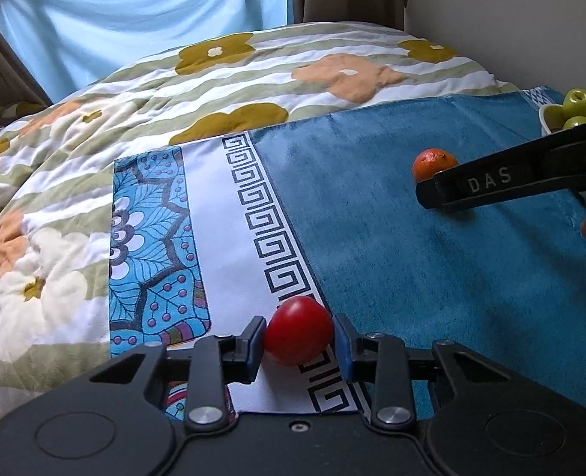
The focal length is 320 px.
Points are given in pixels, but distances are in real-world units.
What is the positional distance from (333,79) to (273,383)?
0.753m

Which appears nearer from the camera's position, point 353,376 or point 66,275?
point 353,376

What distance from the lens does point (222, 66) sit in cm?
83.4

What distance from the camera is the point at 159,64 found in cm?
89.3

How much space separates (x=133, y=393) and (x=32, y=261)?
0.604 metres

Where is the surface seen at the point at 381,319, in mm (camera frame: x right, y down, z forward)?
(48, 44, 166)

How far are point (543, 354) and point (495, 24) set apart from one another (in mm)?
1187

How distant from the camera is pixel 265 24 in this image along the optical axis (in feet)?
4.156

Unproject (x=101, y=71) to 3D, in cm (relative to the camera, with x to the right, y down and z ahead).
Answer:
(-85.7, -75.4, 109.9)

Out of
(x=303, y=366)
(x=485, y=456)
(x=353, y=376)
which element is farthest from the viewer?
(x=303, y=366)

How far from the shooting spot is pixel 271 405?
5.53 inches

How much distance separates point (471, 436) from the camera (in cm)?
4.7

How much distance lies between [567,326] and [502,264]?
0.066m

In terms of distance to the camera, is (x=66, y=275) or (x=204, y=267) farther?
(x=66, y=275)

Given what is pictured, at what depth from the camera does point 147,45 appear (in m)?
1.111

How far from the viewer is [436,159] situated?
0.204 meters

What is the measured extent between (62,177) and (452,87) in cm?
100.3

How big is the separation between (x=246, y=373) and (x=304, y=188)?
0.512ft

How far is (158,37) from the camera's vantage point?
110.7 cm

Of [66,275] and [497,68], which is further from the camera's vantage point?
[497,68]

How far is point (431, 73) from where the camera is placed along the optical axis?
76.2 centimetres

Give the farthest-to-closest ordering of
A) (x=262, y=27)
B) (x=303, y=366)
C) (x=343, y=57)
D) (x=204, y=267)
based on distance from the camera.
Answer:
1. (x=262, y=27)
2. (x=343, y=57)
3. (x=204, y=267)
4. (x=303, y=366)

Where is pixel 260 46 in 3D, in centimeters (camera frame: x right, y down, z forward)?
(-10.7, -62.1, 89.6)
